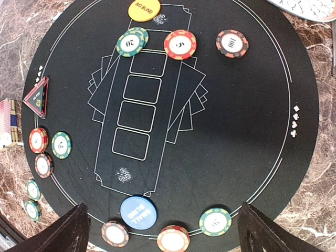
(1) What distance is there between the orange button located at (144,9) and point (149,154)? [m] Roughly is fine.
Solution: 0.21m
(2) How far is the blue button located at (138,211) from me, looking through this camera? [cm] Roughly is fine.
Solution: 21cm
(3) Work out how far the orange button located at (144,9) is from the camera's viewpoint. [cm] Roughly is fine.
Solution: 23cm
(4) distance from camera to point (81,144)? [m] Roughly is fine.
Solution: 0.23m
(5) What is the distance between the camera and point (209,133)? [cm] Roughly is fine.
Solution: 21cm
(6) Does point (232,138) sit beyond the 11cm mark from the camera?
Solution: yep
